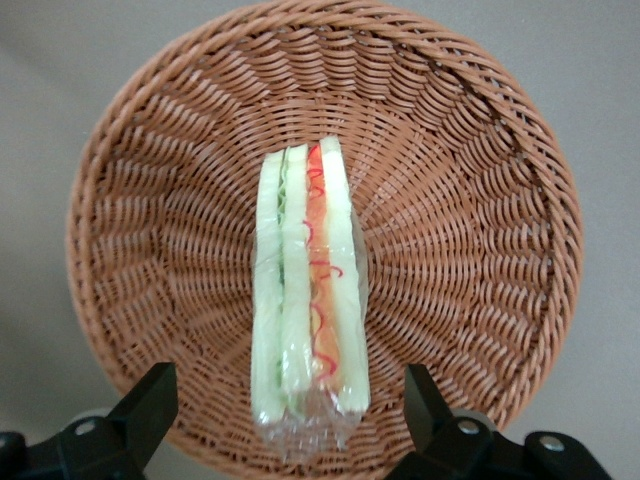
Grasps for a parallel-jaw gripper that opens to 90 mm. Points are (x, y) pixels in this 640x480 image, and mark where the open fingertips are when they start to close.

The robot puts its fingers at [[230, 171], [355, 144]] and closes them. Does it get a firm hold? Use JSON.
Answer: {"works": false, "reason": "slips"}

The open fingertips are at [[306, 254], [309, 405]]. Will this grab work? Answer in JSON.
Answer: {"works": false, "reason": "finger_hits_object"}

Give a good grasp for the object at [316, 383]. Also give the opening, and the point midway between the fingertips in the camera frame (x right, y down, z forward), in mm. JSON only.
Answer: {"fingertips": [[232, 352], [387, 313]], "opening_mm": 76, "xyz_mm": [-7, 41, 180]}

